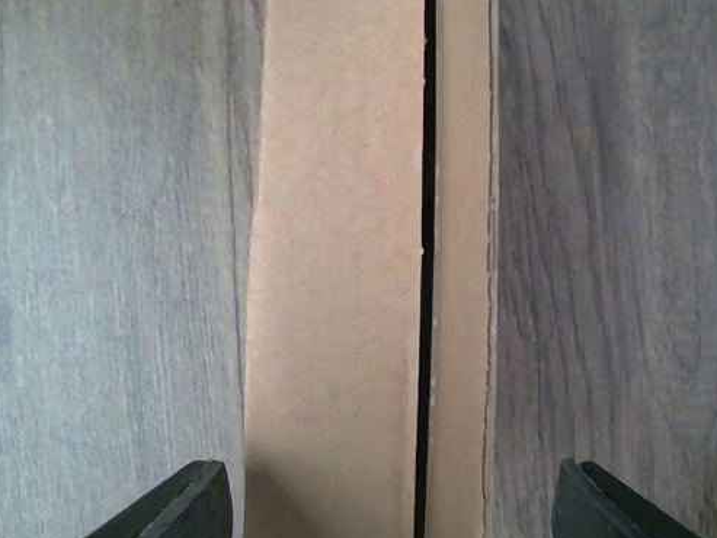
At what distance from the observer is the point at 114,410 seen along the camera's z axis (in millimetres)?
223

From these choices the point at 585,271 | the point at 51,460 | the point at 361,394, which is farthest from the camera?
the point at 585,271

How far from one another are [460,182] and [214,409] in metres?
0.166

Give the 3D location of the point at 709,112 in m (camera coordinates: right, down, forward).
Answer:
(0.162, -0.072, 0.255)

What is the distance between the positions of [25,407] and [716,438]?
0.293m

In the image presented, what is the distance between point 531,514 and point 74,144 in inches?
9.49

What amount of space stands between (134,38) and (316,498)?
20.7cm

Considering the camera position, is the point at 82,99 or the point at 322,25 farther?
the point at 82,99

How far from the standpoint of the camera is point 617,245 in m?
0.247

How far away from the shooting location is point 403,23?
0.328 ft

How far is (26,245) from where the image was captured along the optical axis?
0.224 m

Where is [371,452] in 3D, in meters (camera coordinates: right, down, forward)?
(0.002, 0.031, 0.095)

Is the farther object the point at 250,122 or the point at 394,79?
the point at 250,122

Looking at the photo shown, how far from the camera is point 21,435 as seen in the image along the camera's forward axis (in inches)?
8.65

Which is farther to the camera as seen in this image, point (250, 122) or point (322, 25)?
point (250, 122)

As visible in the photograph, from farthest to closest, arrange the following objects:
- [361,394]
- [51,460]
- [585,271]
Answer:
[585,271] > [51,460] > [361,394]

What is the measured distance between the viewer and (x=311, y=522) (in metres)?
0.095

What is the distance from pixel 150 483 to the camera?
22.3 cm

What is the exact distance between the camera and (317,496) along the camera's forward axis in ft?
0.312

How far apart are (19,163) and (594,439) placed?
0.859ft

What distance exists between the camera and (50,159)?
0.227m

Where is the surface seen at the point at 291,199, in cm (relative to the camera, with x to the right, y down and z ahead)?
(-1.1, -1.2, 9.9)

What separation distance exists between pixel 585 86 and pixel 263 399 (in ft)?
0.716
